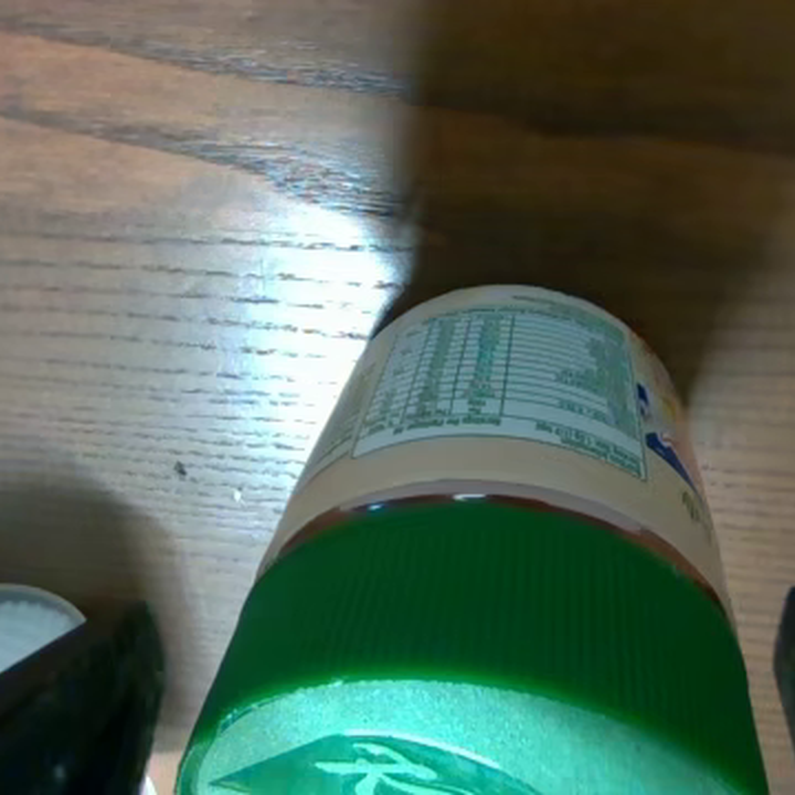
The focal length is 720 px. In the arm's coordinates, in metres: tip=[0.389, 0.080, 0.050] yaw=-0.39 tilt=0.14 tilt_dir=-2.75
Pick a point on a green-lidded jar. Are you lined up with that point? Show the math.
Green-lidded jar: at (486, 643)
Where the gripper would land: (488, 413)
Error right in the image ≈ 0.005 m
Error up in the image ≈ 0.023 m (measured parallel to the ground, though from here the point appears below the landing spot)
Image right, in the arm's axes = (cos(yaw), sin(yaw)) = (cos(-0.39), sin(-0.39)) = (0.925, -0.380)
Image up, in the arm's axes = (-sin(yaw), cos(yaw)) = (0.380, 0.925)
Move = error right × image right + error up × image up = 0.005 × (0.925, -0.380) + 0.023 × (0.380, 0.925) = (0.013, 0.019) m
Target = tip + move = (0.389, 0.080) + (0.013, 0.019) = (0.402, 0.099) m
Length of the move = √(0.013² + 0.019²) = 0.023 m
Lined up (within 0.02 m)? 0.023 ≥ 0.02, so no
